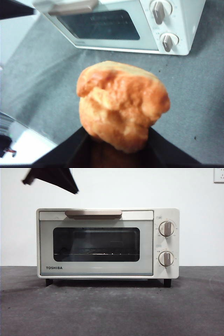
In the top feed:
* **the bread at 120,105 observed depth (millimetres):** 77
* **width (the bread at 120,105) (millimetres):** 47
